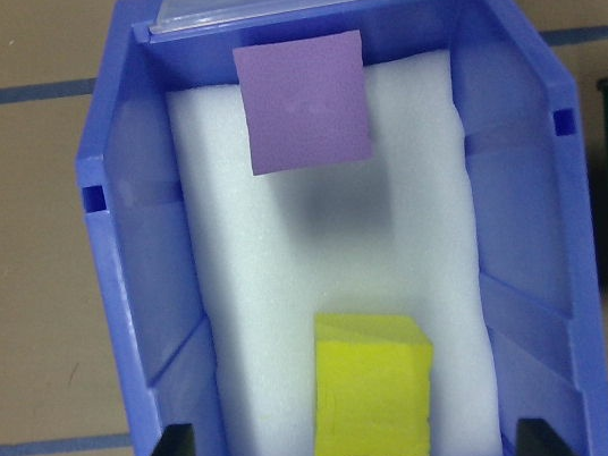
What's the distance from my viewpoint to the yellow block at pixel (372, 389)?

0.262 m

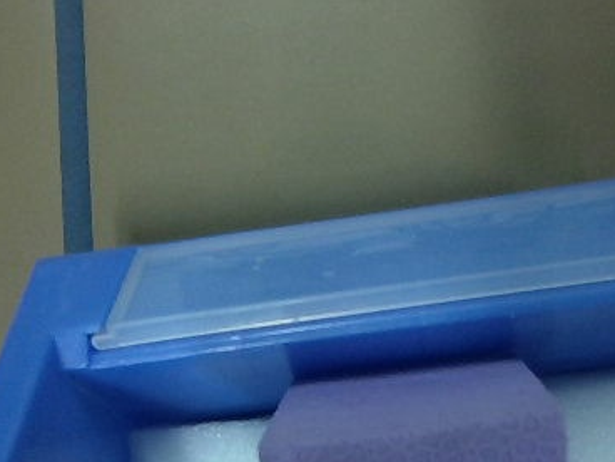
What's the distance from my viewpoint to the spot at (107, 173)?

0.272 m

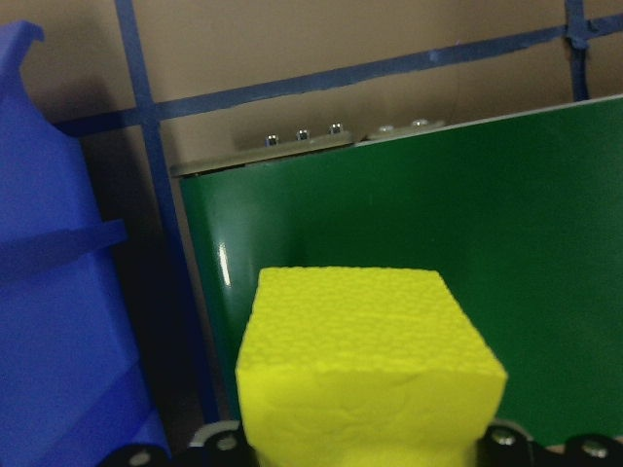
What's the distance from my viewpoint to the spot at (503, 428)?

0.115 m

